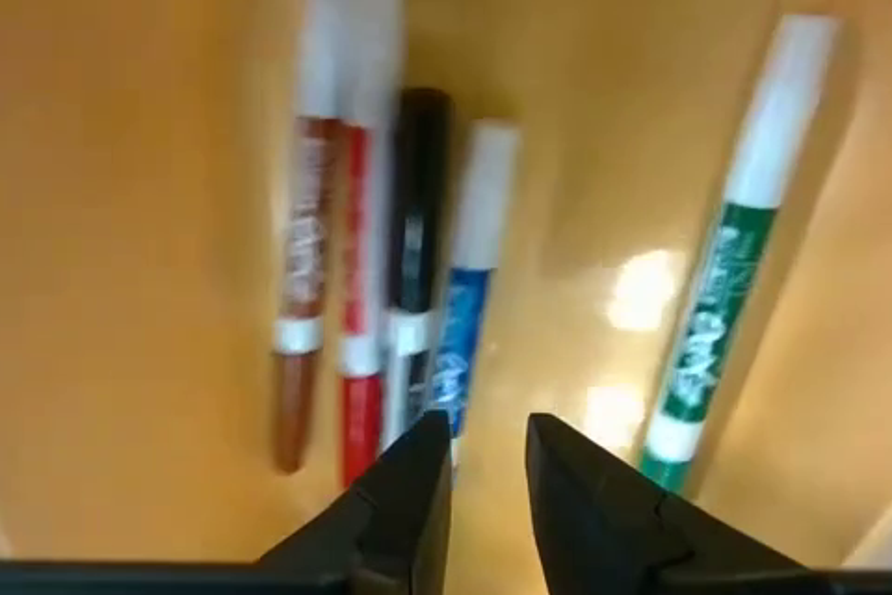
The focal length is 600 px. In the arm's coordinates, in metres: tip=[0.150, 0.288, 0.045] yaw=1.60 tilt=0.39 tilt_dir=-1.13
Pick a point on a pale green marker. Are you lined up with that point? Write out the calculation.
Pale green marker: at (792, 77)
Where the gripper would land: (546, 344)
Offset right in the image ~ 0.038 m
Offset up in the image ~ 0.060 m
Image right, in the arm's axes = (cos(yaw), sin(yaw)) = (cos(1.60), sin(1.60)) = (-0.029, 1.000)
Image up, in the arm's axes = (-sin(yaw), cos(yaw)) = (-1.000, -0.029)
Move = offset right * image right + offset up * image up = 0.038 * (-0.029, 1.000) + 0.060 * (-1.000, -0.029) = (-0.061, 0.036) m
Goal = tip + move = (0.150, 0.288) + (-0.061, 0.036) = (0.089, 0.324) m
Distance to move = sqrt((-0.061)**2 + 0.036**2) = 0.071 m
Lined up (within 0.02 m)? 0.071 >= 0.02, so no
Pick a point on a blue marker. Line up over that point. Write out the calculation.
Blue marker: at (485, 185)
Where the gripper would land: (546, 344)
Offset right in the image ~ -0.013 m
Offset up in the image ~ 0.039 m
Image right, in the arm's axes = (cos(yaw), sin(yaw)) = (cos(1.60), sin(1.60)) = (-0.029, 1.000)
Image up, in the arm's axes = (-sin(yaw), cos(yaw)) = (-1.000, -0.029)
Move = offset right * image right + offset up * image up = -0.013 * (-0.029, 1.000) + 0.039 * (-1.000, -0.029) = (-0.039, -0.014) m
Goal = tip + move = (0.150, 0.288) + (-0.039, -0.014) = (0.111, 0.274) m
Distance to move = sqrt((-0.039)**2 + (-0.014)**2) = 0.041 m
Lined up before moving (within 0.02 m)? 0.041 >= 0.02, so no
